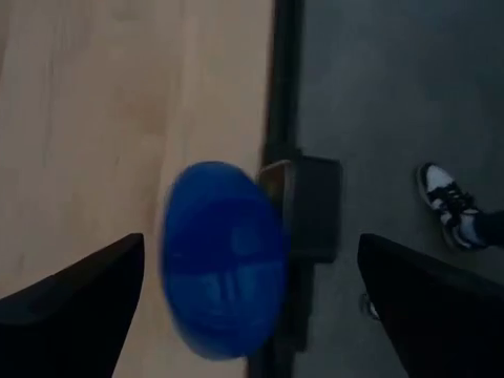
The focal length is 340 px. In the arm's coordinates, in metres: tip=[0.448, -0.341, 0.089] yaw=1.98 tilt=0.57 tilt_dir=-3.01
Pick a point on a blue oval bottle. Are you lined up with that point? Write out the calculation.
Blue oval bottle: pixel (225, 257)
Spot straight below the gripper: (256, 251)
Offset right in the picture ≈ -0.011 m
Offset up in the picture ≈ -0.002 m
Picture right, in the arm's axes = (cos(yaw), sin(yaw)) = (cos(1.98), sin(1.98)) = (-0.398, 0.917)
Picture up, in the arm's axes = (-sin(yaw), cos(yaw)) = (-0.917, -0.398)
Move = offset right · picture right + offset up · picture up = -0.011 · (-0.398, 0.917) + (-0.002) · (-0.917, -0.398) = (0.006, -0.009) m
New position = tip + move = (0.448, -0.341) + (0.006, -0.009) = (0.454, -0.350) m
Distance to move = √(0.006² + (-0.009)²) = 0.011 m
Lined up (within 0.02 m)? 0.011 < 0.02, so yes
